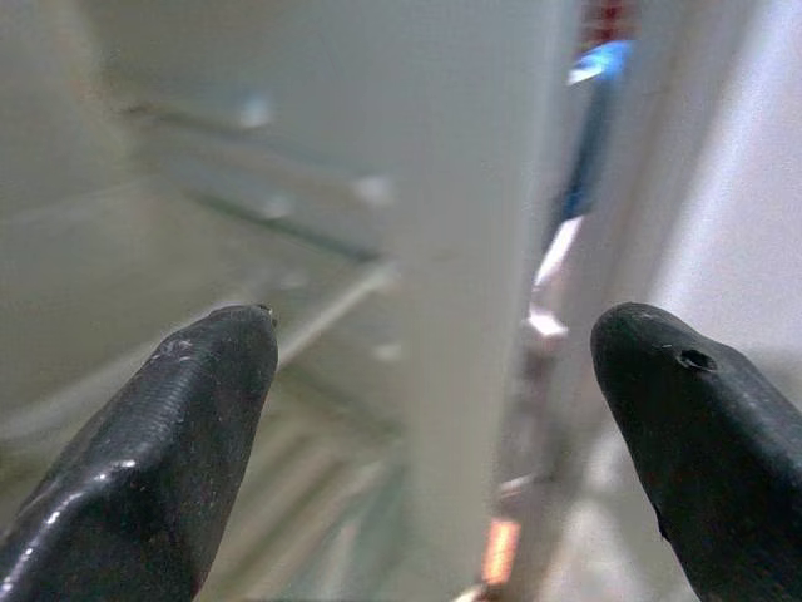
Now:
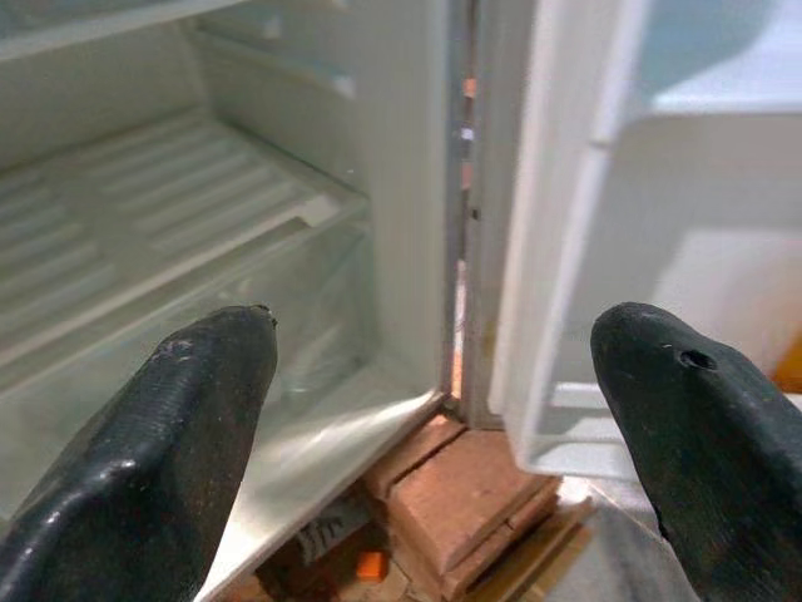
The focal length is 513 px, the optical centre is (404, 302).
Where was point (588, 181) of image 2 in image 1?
hidden
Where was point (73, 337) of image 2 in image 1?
out of view
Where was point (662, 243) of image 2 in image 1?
hidden
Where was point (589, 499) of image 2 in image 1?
out of view
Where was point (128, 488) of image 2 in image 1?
on the gripper
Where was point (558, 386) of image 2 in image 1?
out of view
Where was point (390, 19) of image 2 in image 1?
[490, 321]
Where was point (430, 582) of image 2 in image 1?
out of view
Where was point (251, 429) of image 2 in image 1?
on the gripper
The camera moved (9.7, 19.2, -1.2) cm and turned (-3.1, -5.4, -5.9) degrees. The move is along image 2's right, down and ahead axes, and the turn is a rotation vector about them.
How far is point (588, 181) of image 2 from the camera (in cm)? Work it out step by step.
In image 1: hidden, so can't triangulate
Estimated depth ≈ 26.1 cm
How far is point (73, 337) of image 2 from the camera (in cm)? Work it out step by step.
In image 1: out of view, so can't triangulate
Estimated depth ≈ 33.9 cm
